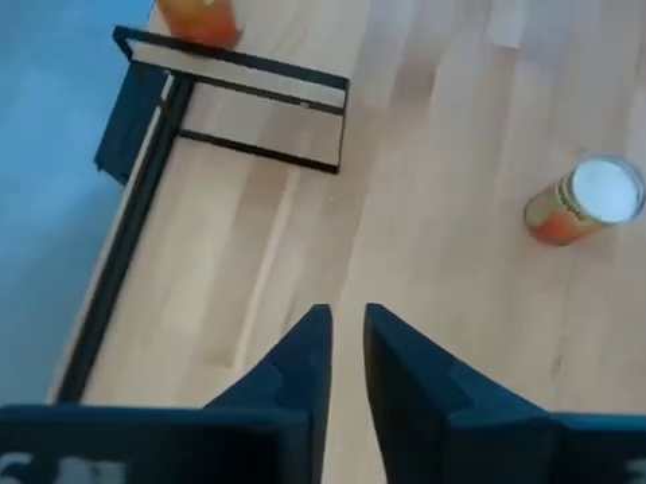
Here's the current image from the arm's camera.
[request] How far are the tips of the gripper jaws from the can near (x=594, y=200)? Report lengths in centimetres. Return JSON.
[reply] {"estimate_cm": 39.0}
